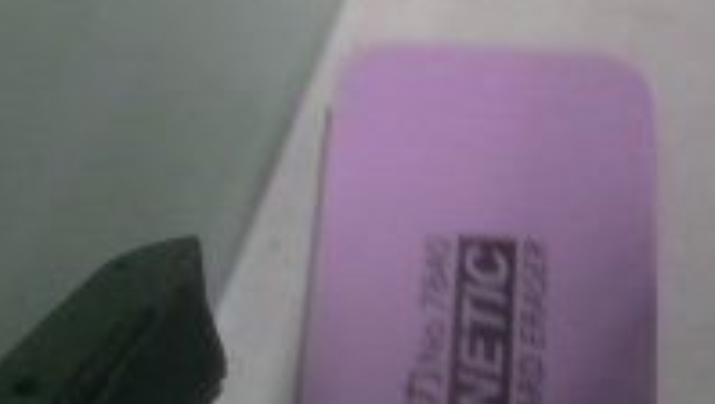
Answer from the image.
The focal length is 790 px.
Prompt: Tell me how far into the scene the surface at (474, 81) sits, measured from the camera.
1) 1 centimeter
2) 12 centimeters
3) 3 centimeters
4) 6 centimeters
Response: 2

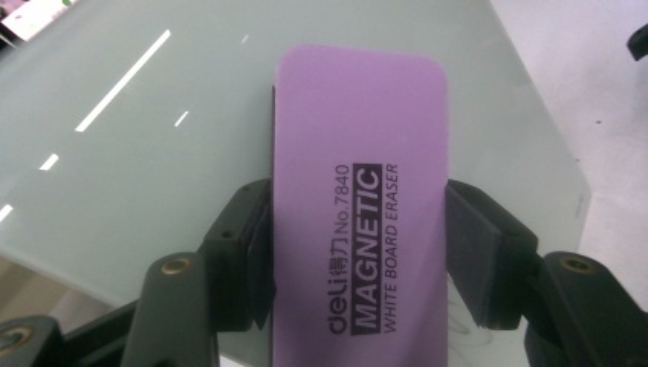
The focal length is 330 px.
Prompt: Tell me how far into the scene the purple eraser at (359, 199) sits, measured from the camera.
1) 8 centimeters
2) 4 centimeters
Response: 1

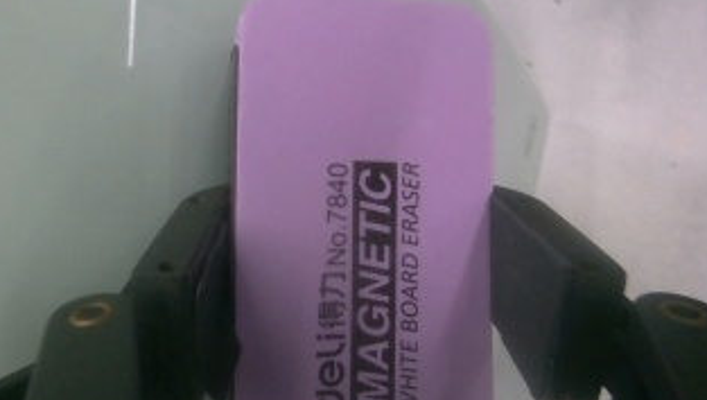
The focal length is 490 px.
Prompt: Tell me how far into the scene the purple eraser at (362, 202) sits, measured from the camera.
1) 17 centimeters
2) 8 centimeters
Response: 2

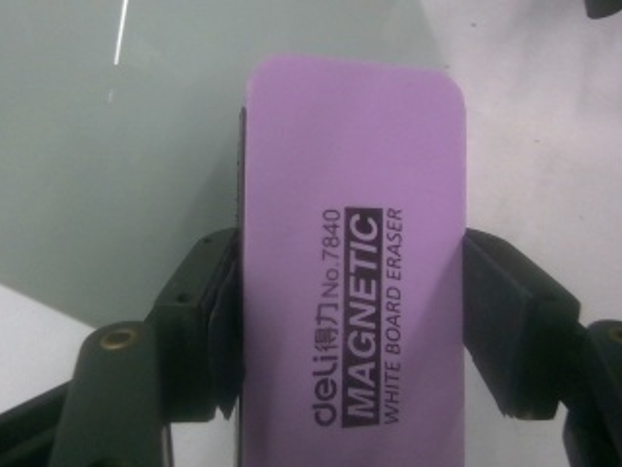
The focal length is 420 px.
Prompt: Tell me how far into the scene the eraser at (352, 263) sits, measured from the camera.
1) 8 centimeters
2) 5 centimeters
Response: 1

